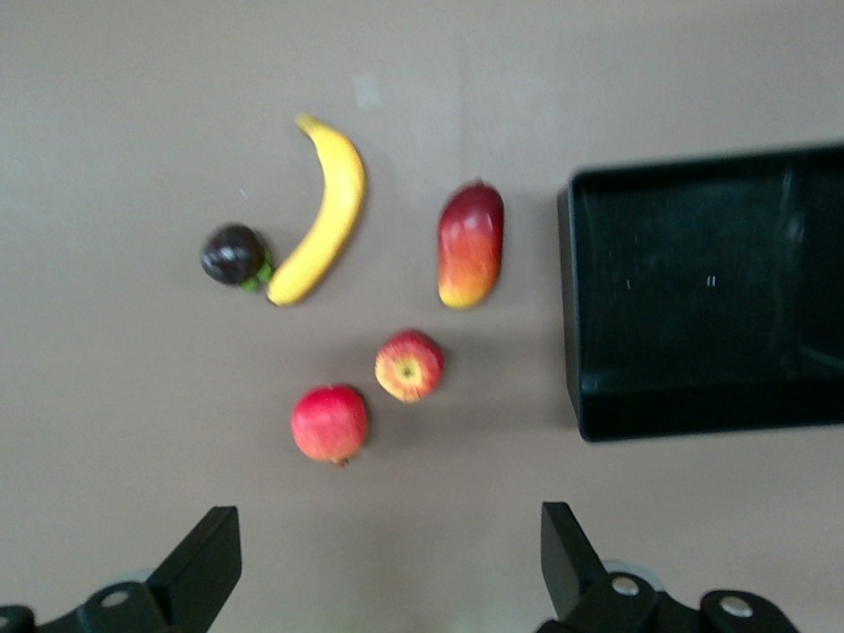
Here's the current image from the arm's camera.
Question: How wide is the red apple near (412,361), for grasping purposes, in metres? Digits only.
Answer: 0.066

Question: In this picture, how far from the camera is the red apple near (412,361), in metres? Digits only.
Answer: 0.497

